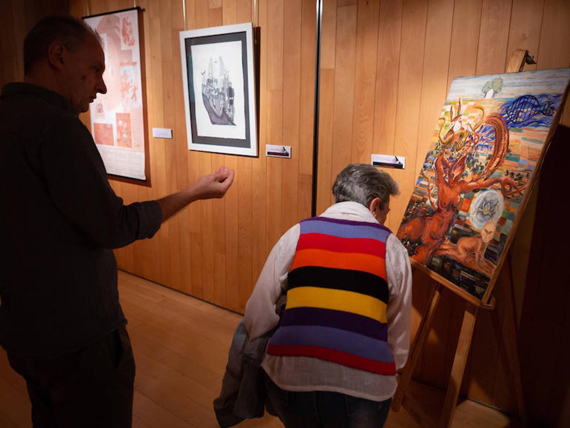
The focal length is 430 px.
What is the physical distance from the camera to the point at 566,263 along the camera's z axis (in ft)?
6.46

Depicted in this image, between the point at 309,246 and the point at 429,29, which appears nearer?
the point at 309,246

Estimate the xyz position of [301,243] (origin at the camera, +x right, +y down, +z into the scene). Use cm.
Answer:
(5, 10, 141)

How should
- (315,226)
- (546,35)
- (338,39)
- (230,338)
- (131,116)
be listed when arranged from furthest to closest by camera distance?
1. (131,116)
2. (230,338)
3. (338,39)
4. (546,35)
5. (315,226)

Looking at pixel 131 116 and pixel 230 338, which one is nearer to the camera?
pixel 230 338

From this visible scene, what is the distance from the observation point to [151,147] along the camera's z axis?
3.64m

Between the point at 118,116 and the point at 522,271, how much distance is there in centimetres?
330

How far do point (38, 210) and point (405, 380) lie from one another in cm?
166

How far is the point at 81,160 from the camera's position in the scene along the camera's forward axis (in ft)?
3.76

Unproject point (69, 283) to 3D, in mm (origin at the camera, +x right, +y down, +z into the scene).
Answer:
(-612, 198, 1244)

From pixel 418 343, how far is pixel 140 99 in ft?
9.30

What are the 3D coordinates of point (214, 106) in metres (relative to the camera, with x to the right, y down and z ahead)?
(-0.50, -0.76, 3.08)

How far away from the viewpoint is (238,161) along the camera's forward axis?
3.12 m

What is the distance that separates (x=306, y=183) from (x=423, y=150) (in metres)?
0.80

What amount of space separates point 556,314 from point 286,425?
4.72 feet

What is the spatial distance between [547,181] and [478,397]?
1216 mm

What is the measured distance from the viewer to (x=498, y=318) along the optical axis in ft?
7.06

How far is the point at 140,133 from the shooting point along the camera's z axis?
3.65 m

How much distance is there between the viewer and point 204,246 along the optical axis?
3.47 meters

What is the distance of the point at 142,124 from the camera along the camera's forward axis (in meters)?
3.60

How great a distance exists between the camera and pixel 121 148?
12.6ft

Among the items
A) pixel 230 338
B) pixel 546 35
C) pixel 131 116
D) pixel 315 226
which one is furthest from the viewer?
pixel 131 116
